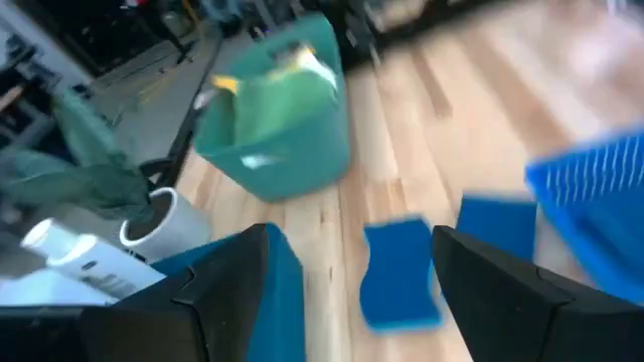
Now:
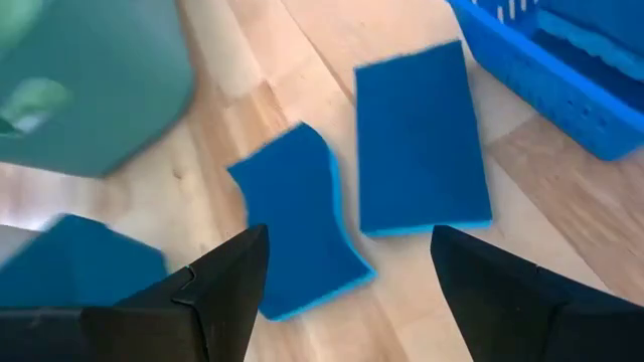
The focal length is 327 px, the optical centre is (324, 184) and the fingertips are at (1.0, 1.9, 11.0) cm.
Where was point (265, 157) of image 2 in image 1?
[390, 230]
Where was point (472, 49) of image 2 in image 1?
[544, 211]
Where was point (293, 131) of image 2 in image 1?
[412, 221]
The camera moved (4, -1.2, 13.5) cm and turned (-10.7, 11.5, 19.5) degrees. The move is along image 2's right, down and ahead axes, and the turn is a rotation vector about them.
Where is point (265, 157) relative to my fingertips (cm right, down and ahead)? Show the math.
In image 1: (390, 230)
Lens distortion: small
With the camera's turn undone = (390, 230) rotated by (10.7, -11.5, -19.5) degrees = (325, 156)
Disparity in x = 325 - 265 = 60 px
Pixels from centre = 325 - 324 = 1 px
Depth = (focal length * move right - pixels from centre * move ahead) / disparity = (327 * 4 - 1 * 13.5) / 60 = (1308 - 13.5) / 60 = 1294.5 / 60 = 21.6 cm
Right of the camera = (x - centre x) * depth / focal length = (265 - 324) * 21.6 / 327 = -3.9 cm
Down from the camera = (y - centre y) * depth / focal length = (157 - 184) * 21.6 / 327 = -1.8 cm
From the fingertips = (right, down, depth) - fingertips = (-3.9, -1.8, 21.6) - (1.0, 1.9, 11.0) = (-4.9, -3.7, 10.6) cm
Between the fingers? no
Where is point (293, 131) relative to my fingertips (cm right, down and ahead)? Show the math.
In image 1: (412, 221)
Lens distortion: small
With the camera's turn undone = (412, 221) rotated by (10.7, -11.5, -19.5) degrees = (342, 141)
Disparity in x = 342 - 293 = 49 px
Pixels from centre = 342 - 324 = 18 px
Depth = (focal length * move right - pixels from centre * move ahead) / disparity = (327 * 4 - 18 * 13.5) / 49 = (1308 - 243) / 49 = 1065 / 49 = 21.7 cm
Right of the camera = (x - centre x) * depth / focal length = (293 - 324) * 21.7 / 327 = -2.1 cm
Down from the camera = (y - centre y) * depth / focal length = (131 - 184) * 21.7 / 327 = -3.5 cm
From the fingertips = (right, down, depth) - fingertips = (-2.1, -3.5, 21.7) - (1.0, 1.9, 11.0) = (-3.1, -5.4, 10.7) cm
Between the fingers? no
